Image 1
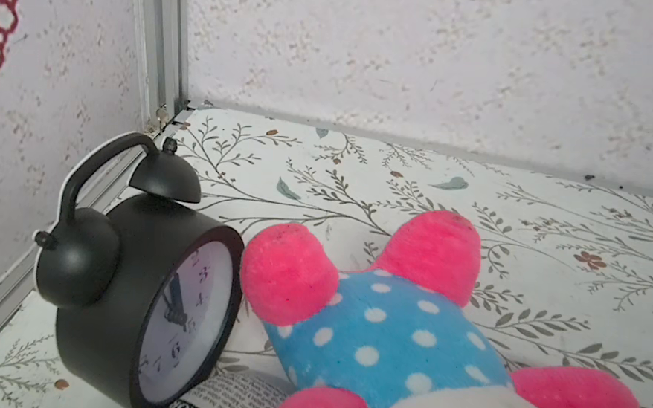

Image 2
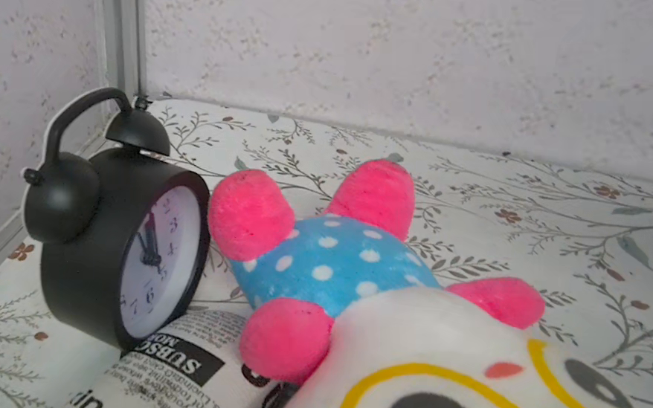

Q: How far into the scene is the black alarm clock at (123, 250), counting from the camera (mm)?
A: About 194mm
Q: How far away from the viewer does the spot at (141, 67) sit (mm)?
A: About 477mm
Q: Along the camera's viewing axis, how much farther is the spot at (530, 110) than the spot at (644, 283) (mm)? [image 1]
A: About 123mm
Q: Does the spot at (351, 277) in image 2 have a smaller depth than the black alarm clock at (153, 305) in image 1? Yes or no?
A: No
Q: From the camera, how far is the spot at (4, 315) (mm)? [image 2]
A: About 232mm
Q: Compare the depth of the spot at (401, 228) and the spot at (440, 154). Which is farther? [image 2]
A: The spot at (440, 154)
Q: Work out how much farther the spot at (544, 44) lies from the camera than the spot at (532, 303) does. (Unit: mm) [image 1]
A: About 124mm
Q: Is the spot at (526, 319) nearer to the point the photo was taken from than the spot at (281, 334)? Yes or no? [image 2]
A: No
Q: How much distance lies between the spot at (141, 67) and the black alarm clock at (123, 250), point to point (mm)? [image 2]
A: About 335mm
